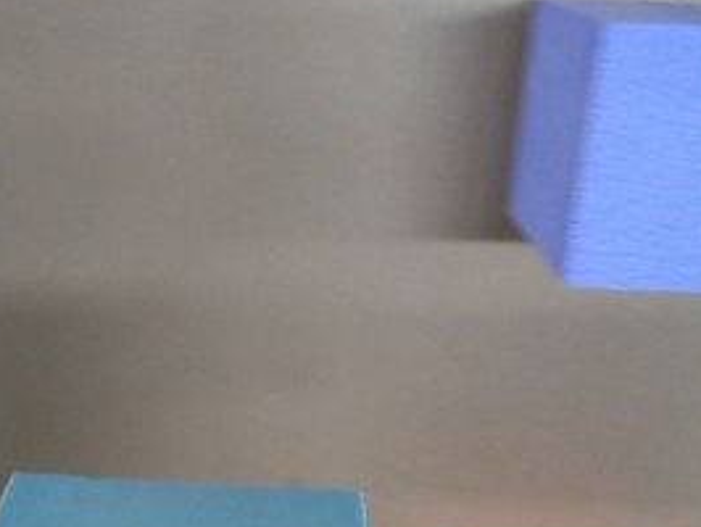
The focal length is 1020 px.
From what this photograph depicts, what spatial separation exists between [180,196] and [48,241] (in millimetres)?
41

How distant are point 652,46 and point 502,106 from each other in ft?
0.214

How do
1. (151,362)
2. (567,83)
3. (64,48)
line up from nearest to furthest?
(567,83)
(64,48)
(151,362)

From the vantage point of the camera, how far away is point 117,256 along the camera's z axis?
0.291 metres

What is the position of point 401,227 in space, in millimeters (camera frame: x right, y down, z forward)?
(14, -10, 294)

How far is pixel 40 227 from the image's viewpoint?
11.29 inches

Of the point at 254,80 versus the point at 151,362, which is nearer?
the point at 254,80

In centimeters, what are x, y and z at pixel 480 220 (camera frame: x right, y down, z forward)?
(3.6, -1.2, 29.3)

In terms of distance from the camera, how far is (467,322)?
0.305 metres

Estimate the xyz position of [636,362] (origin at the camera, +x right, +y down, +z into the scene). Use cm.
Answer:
(8.4, 2.9, 31.5)

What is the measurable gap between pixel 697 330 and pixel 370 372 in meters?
0.096

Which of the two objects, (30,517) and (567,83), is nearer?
(30,517)

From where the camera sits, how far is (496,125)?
0.284 meters

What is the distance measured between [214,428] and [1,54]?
128 mm

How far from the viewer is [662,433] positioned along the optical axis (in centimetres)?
32.4

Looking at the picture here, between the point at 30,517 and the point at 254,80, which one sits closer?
the point at 30,517

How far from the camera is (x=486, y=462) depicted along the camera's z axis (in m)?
0.323

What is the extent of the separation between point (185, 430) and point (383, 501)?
0.067 metres

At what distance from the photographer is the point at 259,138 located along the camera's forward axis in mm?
282

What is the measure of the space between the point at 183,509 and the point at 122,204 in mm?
136

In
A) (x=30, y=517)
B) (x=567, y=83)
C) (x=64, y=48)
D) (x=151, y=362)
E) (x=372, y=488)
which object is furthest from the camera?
(x=372, y=488)

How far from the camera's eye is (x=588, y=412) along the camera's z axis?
31.9 cm

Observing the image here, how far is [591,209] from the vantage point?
23.1 centimetres
